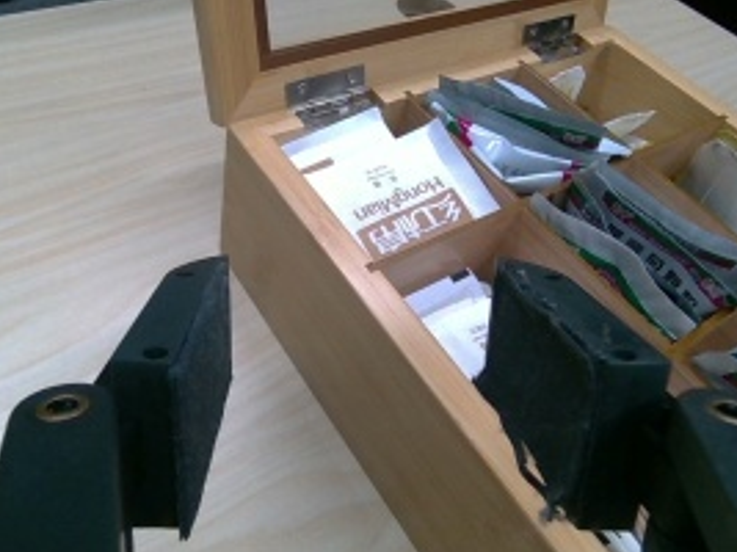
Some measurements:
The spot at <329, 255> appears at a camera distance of 7.5 in.
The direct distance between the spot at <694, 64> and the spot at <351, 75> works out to 14.3 in.
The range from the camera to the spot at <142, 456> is 2.8 in.
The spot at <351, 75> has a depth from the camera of 9.6 in.
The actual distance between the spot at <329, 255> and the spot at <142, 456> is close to 4.8 in.
